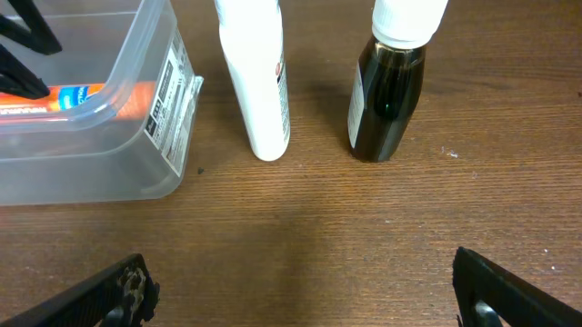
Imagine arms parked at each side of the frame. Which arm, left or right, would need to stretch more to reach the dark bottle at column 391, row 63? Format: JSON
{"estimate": "left"}

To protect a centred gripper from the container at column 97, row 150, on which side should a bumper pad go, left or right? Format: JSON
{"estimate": "left"}

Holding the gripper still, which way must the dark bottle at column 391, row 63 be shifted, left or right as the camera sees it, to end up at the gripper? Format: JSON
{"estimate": "left"}

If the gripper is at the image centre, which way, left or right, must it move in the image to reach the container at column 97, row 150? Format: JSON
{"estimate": "left"}

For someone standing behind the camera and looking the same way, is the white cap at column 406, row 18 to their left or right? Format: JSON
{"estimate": "right"}

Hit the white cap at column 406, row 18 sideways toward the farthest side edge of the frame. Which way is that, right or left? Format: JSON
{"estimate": "left"}

